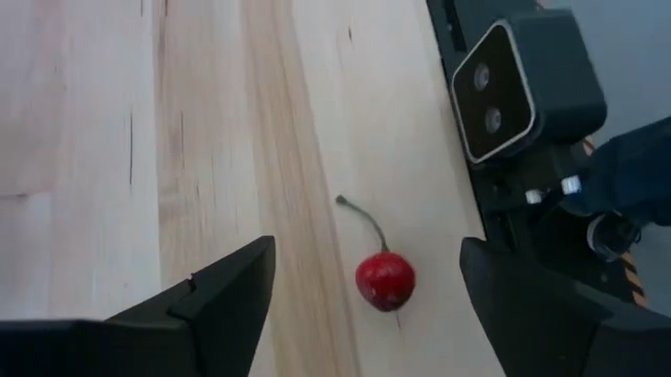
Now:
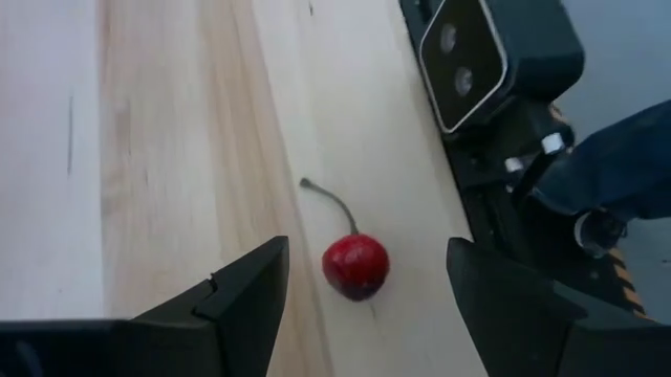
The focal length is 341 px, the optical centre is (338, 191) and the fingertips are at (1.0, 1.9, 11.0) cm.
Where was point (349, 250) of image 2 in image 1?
[380, 266]
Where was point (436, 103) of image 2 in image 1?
[465, 134]
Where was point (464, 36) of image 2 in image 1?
[497, 78]
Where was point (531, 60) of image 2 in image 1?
[557, 111]
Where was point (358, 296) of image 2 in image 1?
[386, 308]
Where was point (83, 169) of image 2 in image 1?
[142, 179]
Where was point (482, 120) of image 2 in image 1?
[508, 154]
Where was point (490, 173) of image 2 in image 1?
[510, 199]
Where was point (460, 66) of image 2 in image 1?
[491, 105]
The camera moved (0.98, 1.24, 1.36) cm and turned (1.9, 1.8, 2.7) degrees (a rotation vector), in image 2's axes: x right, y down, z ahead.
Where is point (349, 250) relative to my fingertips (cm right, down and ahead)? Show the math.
Match in image 1: (380, 266)
Lens distortion: small
Without the rotation = (380, 266) rotated by (-1.9, -1.8, -2.7) degrees = (373, 276)
Disparity in y = 276 - 250 = 26 px
Pixels from centre = 276 - 191 = 85 px
Depth = (focal length * move down - pixels from centre * move ahead) / disparity = (341 * 1.24 - 85 * 1.36) / 26 = (422.84 - 115.6) / 26 = 307.24 / 26 = 11.8 cm
Right of the camera = (x - centre x) * depth / focal length = (349 - 338) * 11.8 / 341 = 0.4 cm
Down from the camera = (y - centre y) * depth / focal length = (250 - 191) * 11.8 / 341 = 2.0 cm
From the fingertips = (right, down, depth) - fingertips = (0.4, 2.0, 11.8) - (1.0, 1.9, 11.0) = (-0.6, 0.1, 0.8) cm
If I closed now, would that point be between the fingertips? maybe
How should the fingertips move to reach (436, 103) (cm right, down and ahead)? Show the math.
Match in image 1: (465, 134)
Lens distortion: small
Without the rotation = (465, 134) rotated by (-1.9, -1.8, -2.7) degrees = (450, 141)
Disparity in y = 141 - 103 = 38 px
Pixels from centre = 141 - 191 = -50 px
Depth = (focal length * move down - pixels from centre * move ahead) / disparity = (341 * 1.24 - (-50) * 1.36) / 38 = (422.84 - (-68)) / 38 = 490.84 / 38 = 12.9 cm
Right of the camera = (x - centre x) * depth / focal length = (436 - 338) * 12.9 / 341 = 3.7 cm
Down from the camera = (y - centre y) * depth / focal length = (103 - 191) * 12.9 / 341 = -3.3 cm
From the fingertips = (right, down, depth) - fingertips = (3.7, -3.3, 12.9) - (1.0, 1.9, 11.0) = (2.7, -5.2, 1.9) cm
If I closed now, would that point be between the fingertips? no
